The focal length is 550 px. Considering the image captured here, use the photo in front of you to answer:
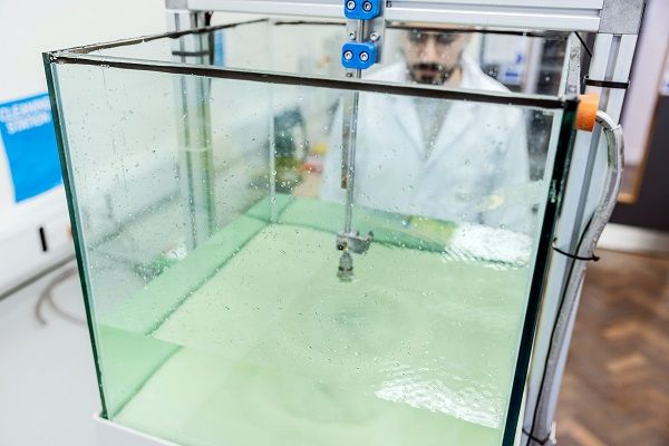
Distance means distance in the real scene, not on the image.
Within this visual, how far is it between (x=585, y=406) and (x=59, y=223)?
1743 mm

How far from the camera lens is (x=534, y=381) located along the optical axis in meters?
0.90

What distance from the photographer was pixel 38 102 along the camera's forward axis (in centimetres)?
124

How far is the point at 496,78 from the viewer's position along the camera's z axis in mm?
1469

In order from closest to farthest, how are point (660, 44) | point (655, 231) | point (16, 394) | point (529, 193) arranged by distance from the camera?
point (529, 193), point (16, 394), point (655, 231), point (660, 44)

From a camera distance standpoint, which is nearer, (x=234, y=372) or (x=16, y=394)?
(x=234, y=372)

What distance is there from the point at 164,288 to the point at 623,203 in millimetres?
2831

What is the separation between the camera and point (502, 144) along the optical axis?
0.87m

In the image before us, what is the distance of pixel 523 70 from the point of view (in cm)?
153

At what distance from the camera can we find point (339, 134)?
93cm

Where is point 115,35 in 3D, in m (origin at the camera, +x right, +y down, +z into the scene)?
(-0.54, -0.46, 1.35)

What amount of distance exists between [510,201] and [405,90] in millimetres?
279

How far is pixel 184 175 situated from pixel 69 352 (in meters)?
0.58

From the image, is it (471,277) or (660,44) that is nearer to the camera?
(471,277)

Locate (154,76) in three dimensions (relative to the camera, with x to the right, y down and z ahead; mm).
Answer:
(-226, -184, 691)

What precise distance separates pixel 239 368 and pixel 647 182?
2.81 m

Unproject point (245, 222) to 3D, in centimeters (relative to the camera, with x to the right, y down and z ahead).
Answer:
(-14, 0, 85)

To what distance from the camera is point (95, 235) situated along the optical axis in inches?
31.6

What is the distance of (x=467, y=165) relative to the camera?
858 millimetres

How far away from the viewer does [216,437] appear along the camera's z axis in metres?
0.82

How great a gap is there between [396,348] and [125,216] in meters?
0.44

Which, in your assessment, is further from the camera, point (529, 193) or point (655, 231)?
point (655, 231)

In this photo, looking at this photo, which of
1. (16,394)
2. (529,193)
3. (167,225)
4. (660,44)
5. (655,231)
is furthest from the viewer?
(660,44)
